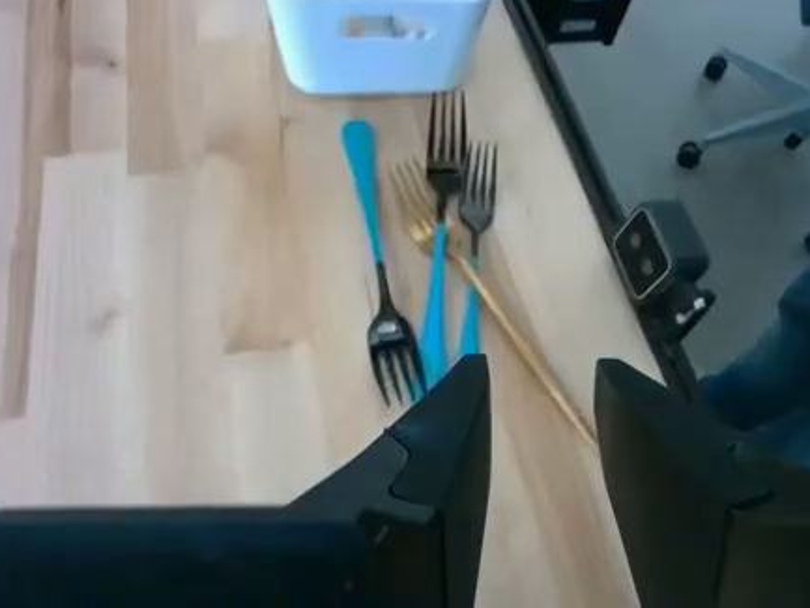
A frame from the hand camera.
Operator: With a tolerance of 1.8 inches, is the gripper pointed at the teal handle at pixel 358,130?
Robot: no
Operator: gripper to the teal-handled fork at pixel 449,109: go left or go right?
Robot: left
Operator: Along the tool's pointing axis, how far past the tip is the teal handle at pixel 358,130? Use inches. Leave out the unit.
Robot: 12.1
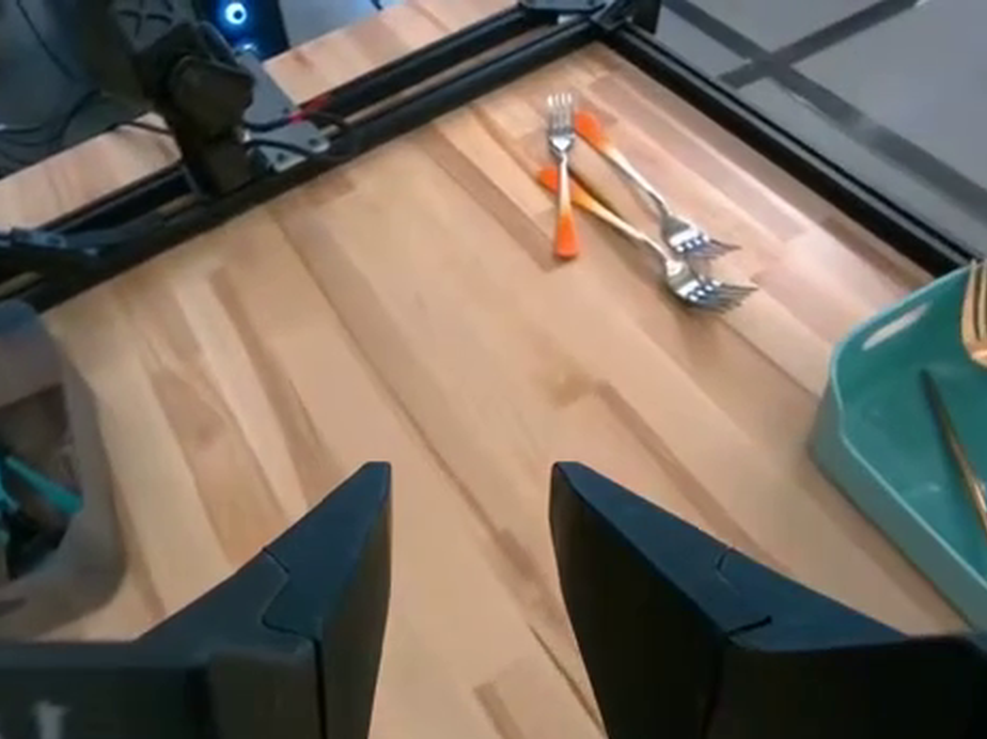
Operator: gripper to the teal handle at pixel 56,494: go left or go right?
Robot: left
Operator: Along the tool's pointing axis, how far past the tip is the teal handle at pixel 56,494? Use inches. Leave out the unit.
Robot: 12.0
